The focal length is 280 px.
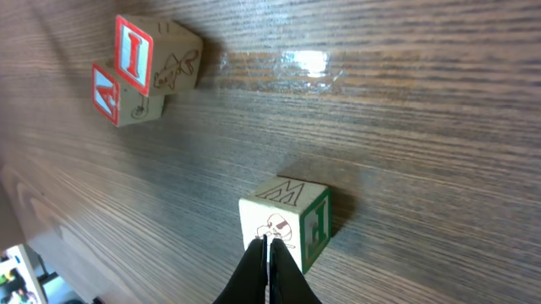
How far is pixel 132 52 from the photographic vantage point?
0.428 feet

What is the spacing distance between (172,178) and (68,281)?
52.1 centimetres

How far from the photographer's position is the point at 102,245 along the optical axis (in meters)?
0.337

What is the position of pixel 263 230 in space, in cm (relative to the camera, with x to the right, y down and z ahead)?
(-0.2, 3.3, 11.5)

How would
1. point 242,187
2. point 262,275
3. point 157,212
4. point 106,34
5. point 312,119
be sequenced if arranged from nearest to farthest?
1. point 262,275
2. point 312,119
3. point 242,187
4. point 106,34
5. point 157,212

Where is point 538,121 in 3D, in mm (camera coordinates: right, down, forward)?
(78, -9, 78)

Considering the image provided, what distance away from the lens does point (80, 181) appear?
1.026 ft

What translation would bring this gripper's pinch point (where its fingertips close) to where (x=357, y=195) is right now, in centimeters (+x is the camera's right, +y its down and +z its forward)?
(3.9, -1.6, 2.4)

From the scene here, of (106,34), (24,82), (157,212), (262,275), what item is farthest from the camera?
(24,82)

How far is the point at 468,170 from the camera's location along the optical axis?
9.2 cm

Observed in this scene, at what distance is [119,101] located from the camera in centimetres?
15.1

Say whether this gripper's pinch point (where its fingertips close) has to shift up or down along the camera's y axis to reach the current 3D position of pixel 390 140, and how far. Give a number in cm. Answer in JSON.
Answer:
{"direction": "up", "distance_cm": 3.9}

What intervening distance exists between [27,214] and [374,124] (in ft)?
2.360

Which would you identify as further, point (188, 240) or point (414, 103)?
point (188, 240)

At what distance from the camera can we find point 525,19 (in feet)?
0.243

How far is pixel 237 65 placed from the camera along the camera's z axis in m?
0.134

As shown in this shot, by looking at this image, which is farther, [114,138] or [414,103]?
[114,138]

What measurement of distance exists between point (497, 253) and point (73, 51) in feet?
0.987

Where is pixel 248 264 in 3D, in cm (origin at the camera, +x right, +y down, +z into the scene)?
(-0.5, 3.0, 7.2)

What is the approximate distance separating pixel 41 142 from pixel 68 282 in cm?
34.3

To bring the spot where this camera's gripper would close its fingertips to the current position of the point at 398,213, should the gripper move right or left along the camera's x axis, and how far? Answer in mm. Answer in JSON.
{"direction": "right", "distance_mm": 53}

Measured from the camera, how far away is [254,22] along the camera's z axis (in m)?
0.121

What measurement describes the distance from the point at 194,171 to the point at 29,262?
1.834 metres

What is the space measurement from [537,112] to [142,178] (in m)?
0.235

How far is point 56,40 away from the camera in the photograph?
0.241m

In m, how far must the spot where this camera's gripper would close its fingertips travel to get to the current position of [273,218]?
0.018
